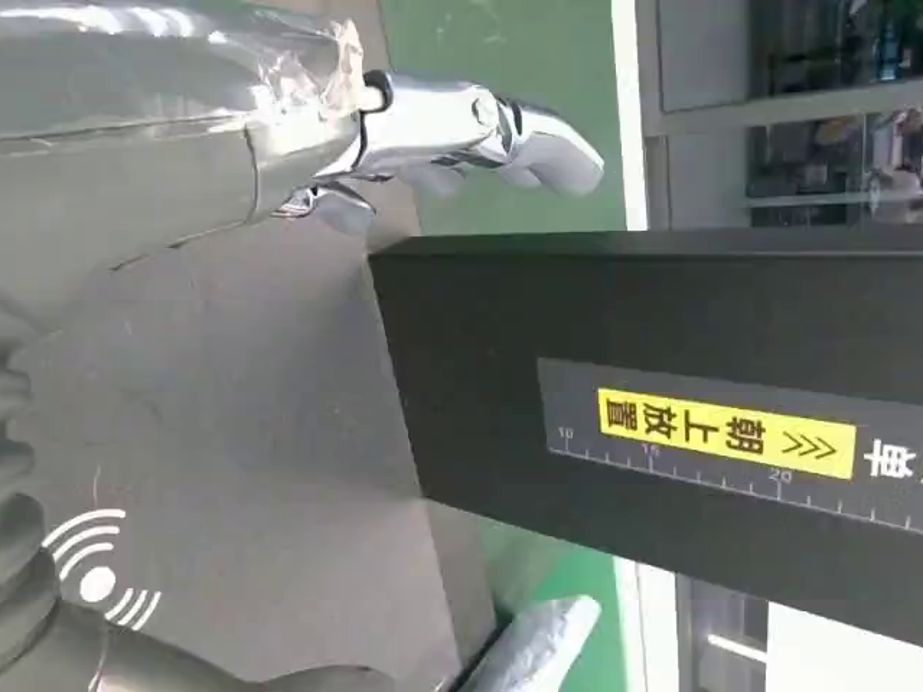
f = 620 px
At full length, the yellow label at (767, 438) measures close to 0.093 meters.
